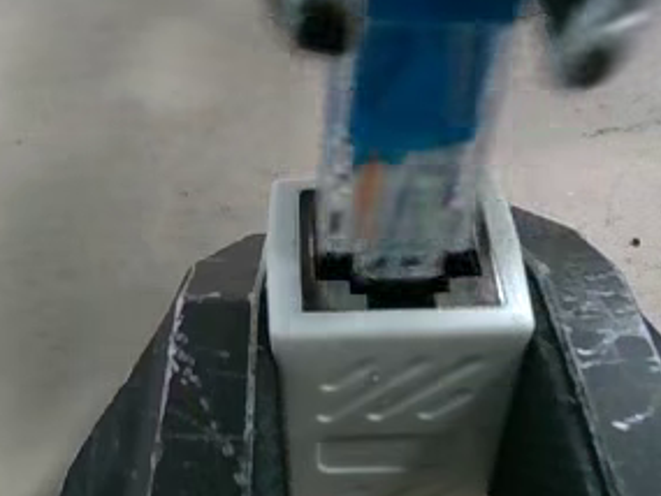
Work out whether the spot at pixel <66, 130> or the spot at pixel <390, 54> is the more distant one. The spot at pixel <66, 130>
Work out whether the white coupler seen at <395, 411> or the spot at pixel <75, 154> is the more distant one. The spot at pixel <75, 154>
Work out whether the spot at pixel <657, 246> or the spot at pixel <230, 446> is the more distant one. The spot at pixel <657, 246>
